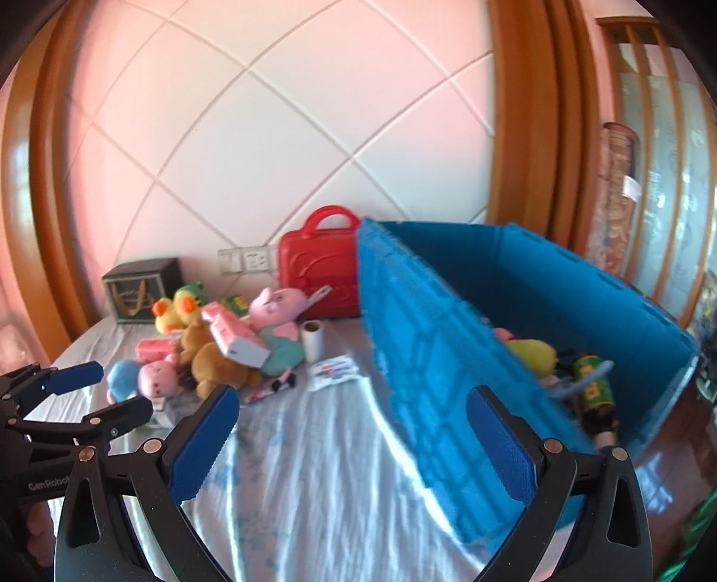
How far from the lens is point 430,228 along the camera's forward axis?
0.574 metres

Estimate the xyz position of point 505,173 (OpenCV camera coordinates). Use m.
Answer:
(0.446, -0.384, 0.651)

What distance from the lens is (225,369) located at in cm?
45.9

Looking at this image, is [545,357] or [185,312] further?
[185,312]

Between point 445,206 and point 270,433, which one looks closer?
point 270,433

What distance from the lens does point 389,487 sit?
348 mm

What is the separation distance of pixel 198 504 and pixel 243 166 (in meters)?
0.783

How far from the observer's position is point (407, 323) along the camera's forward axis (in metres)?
0.310

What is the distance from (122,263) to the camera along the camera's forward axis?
2.291ft

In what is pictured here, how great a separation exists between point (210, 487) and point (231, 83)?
3.042ft

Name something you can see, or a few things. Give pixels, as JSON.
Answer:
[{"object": "green can", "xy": [592, 390]}]

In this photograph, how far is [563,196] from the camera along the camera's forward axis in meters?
0.657

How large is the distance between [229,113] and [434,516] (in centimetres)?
98.3

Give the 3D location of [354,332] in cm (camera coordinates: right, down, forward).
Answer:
(0.3, 6.8, 68.0)

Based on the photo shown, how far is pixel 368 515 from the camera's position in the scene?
1.011 ft

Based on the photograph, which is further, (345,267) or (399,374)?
(345,267)

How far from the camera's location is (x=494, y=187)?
697 millimetres

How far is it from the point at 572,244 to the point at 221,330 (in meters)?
1.126
